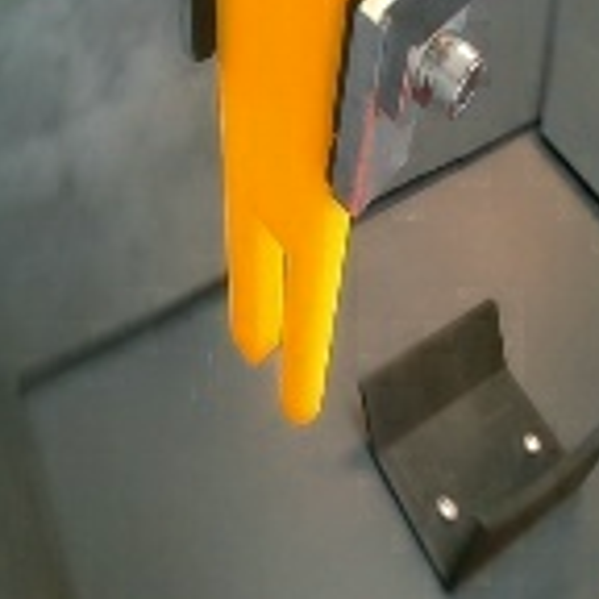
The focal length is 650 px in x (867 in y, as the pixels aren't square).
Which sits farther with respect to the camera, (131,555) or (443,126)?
(443,126)

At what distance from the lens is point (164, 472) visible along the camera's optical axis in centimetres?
43.6

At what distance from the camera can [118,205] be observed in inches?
18.35

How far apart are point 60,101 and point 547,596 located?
40.4 centimetres

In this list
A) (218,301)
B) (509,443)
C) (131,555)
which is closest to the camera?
(131,555)

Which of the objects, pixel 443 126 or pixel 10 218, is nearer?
pixel 10 218

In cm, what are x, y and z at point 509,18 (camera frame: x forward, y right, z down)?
(61.8, 19.8, -20.0)

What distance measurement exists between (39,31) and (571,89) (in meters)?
0.476

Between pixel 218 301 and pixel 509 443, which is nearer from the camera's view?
pixel 509 443

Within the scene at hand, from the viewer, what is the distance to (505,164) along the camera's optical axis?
61.5 cm

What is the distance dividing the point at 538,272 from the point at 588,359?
0.067 m

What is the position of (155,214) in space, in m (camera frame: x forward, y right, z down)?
(0.479, -0.107, -0.048)

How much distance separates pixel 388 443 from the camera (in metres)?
0.455

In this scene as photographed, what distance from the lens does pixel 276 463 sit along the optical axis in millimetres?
449

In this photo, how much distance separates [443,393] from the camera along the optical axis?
472 mm

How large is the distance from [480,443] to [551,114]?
28.6 centimetres

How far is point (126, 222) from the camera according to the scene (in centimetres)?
46.9

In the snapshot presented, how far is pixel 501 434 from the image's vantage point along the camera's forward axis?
18.54 inches

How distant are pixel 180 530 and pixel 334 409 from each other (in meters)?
0.125

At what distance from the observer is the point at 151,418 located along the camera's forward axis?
1.485ft

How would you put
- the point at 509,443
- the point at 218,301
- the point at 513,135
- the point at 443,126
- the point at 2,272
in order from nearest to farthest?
the point at 2,272
the point at 509,443
the point at 218,301
the point at 443,126
the point at 513,135

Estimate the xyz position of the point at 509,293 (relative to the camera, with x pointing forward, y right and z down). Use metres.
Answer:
(0.541, 0.168, -0.005)

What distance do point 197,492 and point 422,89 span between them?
35.5 centimetres
